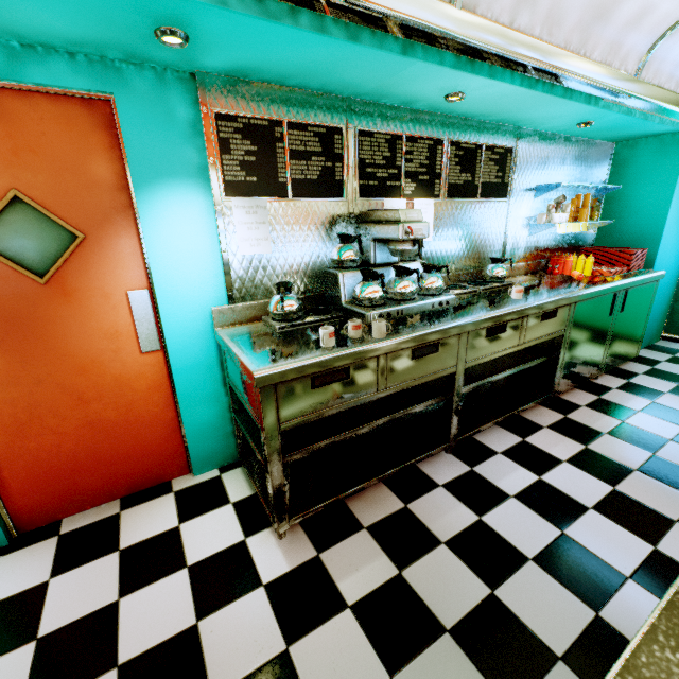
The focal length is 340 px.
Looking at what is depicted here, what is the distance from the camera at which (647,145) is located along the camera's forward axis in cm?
405

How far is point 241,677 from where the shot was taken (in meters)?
1.46

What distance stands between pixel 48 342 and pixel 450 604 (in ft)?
8.61

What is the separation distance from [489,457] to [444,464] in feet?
1.27

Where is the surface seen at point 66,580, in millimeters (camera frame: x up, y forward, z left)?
(-1334, 1876, 1510)

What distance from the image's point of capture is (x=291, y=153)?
2.30 metres

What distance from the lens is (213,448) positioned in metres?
2.64

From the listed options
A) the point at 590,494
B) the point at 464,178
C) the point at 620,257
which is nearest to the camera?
the point at 590,494

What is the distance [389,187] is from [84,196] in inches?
82.0

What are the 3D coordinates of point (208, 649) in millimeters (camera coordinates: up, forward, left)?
(-1420, 1554, 600)

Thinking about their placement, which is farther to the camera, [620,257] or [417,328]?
[620,257]

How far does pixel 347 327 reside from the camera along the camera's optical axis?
2291mm

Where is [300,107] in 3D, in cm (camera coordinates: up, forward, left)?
(154, 226, 26)

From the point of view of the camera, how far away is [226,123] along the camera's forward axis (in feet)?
6.75

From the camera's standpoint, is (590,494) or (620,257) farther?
(620,257)

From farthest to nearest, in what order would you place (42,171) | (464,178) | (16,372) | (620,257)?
(620,257) → (464,178) → (16,372) → (42,171)

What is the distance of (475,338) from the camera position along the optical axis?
2.51 meters

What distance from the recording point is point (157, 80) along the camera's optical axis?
187 centimetres

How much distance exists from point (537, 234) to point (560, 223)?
316 millimetres

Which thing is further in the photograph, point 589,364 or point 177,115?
point 589,364

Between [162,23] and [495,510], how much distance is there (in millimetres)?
3160

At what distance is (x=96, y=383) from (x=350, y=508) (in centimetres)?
184

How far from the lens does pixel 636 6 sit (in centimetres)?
215
